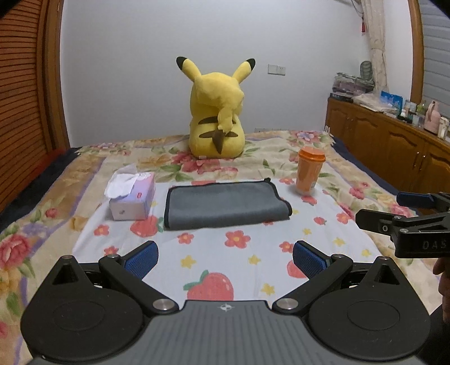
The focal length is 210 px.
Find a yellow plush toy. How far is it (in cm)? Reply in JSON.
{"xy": [216, 112], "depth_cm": 76.3}
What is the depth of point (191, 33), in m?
1.30
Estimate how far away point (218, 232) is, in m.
0.44
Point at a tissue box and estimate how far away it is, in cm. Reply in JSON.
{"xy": [132, 196], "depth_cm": 44.7}
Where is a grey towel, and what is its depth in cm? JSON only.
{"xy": [225, 203], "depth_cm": 51.6}
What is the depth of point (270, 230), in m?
0.46
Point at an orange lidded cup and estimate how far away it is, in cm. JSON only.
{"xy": [310, 174], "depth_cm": 55.3}
